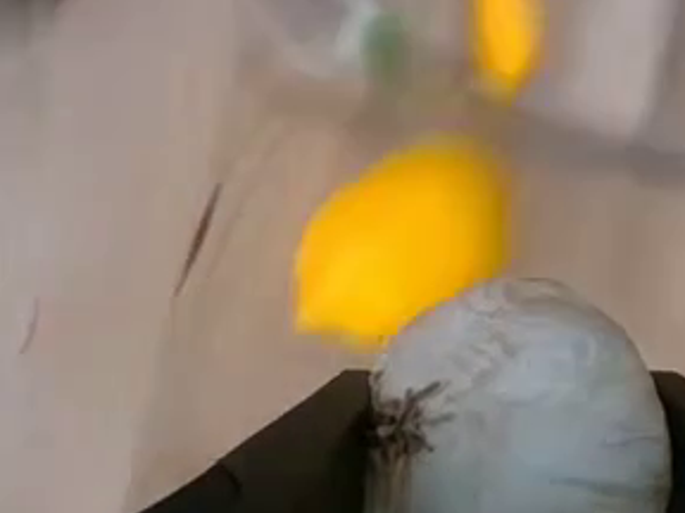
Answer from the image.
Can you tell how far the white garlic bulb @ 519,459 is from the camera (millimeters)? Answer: Approx. 81mm
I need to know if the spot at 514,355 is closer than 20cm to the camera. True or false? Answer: True
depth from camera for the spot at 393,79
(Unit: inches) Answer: Approx. 9.4in
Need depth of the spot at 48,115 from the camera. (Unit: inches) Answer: Approx. 8.6in
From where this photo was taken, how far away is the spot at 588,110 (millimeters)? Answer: Approx. 254mm
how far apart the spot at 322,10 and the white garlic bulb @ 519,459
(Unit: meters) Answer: Approx. 0.180m
